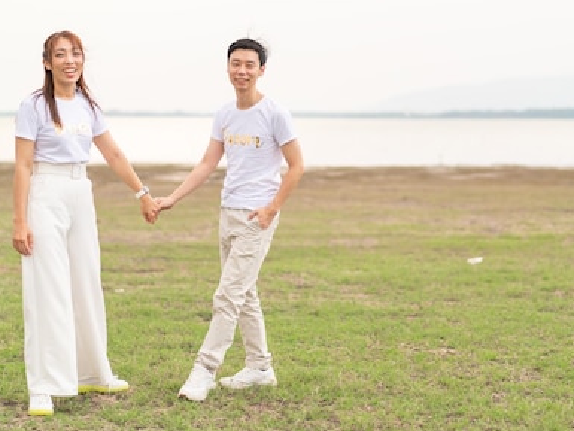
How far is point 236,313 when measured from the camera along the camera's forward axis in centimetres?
602

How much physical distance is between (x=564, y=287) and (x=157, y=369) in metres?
6.06

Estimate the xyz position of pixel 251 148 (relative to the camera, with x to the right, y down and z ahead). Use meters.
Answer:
(-0.25, -0.48, 5.89)

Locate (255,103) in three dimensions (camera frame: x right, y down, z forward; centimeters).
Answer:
(-22, -81, 593)

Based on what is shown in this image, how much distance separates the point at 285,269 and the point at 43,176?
710 cm

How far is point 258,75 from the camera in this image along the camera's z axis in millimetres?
5929

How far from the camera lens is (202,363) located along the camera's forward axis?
20.1 ft

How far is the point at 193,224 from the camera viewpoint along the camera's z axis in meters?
18.8

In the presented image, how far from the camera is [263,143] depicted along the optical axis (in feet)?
19.2

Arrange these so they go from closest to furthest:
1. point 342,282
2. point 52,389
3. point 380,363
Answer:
point 52,389 → point 380,363 → point 342,282

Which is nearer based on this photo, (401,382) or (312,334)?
(401,382)

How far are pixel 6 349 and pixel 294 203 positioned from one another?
17701 millimetres

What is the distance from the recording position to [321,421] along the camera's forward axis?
5.69 m

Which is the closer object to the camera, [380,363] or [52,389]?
[52,389]

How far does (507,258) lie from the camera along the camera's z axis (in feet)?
43.9

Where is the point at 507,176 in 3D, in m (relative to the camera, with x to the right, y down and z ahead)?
(10.73, -1.88, 39.71)

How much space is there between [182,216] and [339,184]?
15.5m

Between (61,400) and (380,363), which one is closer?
(61,400)

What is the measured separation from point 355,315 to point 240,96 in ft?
13.4

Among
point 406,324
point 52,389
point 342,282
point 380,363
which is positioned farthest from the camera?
point 342,282

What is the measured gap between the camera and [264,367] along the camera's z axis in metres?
6.41

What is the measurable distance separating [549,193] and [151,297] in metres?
21.1

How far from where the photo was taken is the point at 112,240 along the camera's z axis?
52.7ft
